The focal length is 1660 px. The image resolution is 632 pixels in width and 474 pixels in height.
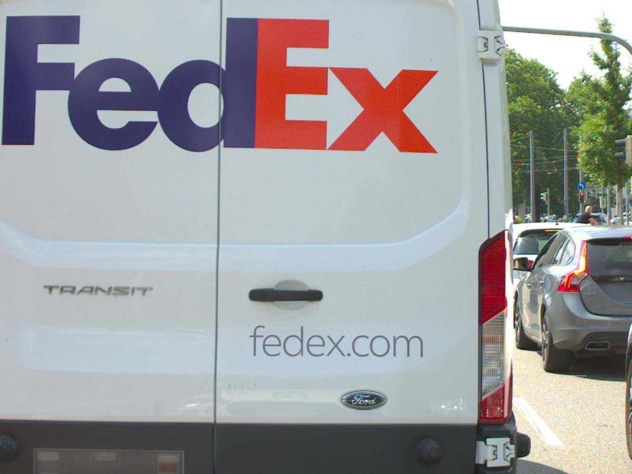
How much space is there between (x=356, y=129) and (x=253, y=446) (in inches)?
41.7

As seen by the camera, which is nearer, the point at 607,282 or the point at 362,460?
the point at 362,460

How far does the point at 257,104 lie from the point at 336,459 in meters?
1.15

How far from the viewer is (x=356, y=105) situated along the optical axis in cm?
535

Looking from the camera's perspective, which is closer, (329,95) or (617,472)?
(329,95)

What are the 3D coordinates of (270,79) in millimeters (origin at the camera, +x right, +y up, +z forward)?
(-147, 502, 5335)

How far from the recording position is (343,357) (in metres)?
5.31

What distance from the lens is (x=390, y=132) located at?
5387 millimetres

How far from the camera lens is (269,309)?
5.32m

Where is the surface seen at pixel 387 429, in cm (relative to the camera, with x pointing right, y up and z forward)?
(23, -61, 525)

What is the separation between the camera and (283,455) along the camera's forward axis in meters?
5.22

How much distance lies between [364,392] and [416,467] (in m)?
0.29

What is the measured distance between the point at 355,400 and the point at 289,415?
22 cm

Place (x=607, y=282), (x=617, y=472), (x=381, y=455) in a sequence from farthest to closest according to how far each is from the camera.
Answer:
(x=607, y=282)
(x=617, y=472)
(x=381, y=455)

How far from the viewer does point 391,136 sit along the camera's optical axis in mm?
5353

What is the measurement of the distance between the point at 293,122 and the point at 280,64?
0.21 meters

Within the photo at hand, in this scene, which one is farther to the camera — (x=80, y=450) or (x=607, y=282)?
(x=607, y=282)

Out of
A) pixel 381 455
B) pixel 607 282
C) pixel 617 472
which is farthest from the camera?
pixel 607 282

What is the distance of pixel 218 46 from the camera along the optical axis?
5.40 meters

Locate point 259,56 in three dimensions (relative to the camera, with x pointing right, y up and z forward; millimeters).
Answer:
(-184, 581, 5365)

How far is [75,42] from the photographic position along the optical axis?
5400mm

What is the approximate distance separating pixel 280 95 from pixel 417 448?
122cm

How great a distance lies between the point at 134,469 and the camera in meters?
5.37
